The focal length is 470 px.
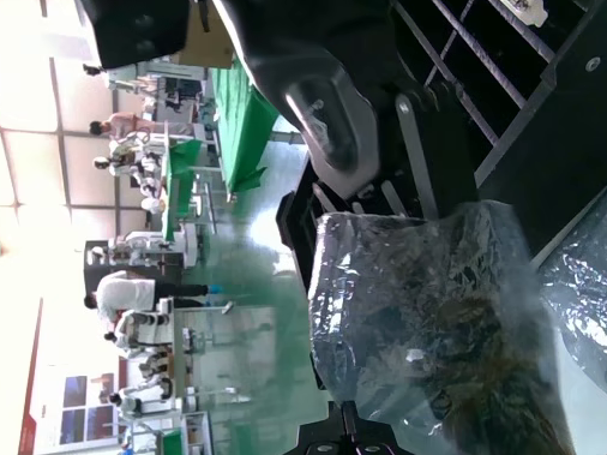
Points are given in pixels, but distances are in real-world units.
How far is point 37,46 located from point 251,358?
4558 millimetres

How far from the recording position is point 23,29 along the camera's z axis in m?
5.70

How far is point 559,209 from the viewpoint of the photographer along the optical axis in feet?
1.43

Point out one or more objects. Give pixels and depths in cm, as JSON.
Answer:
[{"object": "crinkly packaging", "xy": [448, 318], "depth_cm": 19.5}]

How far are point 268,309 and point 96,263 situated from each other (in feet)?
15.58

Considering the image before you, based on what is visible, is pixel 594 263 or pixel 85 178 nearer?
pixel 594 263

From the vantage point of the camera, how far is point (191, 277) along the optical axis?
26.150 ft

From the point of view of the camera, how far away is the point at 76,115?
7368 millimetres

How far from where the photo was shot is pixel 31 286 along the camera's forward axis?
341.89 inches

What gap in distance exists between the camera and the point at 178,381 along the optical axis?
469.6cm

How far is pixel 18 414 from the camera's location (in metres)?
7.29

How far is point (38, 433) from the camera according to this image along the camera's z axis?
23.528 ft

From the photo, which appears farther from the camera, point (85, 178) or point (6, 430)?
point (85, 178)

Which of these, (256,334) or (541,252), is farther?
(256,334)

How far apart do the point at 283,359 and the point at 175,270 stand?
4.28 metres

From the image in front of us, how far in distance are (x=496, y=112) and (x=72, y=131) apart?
8.19 metres

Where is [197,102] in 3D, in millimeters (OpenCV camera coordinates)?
(-1387, -1634, 6296)

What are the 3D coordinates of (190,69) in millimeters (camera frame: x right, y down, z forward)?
(-1337, -1873, 5689)
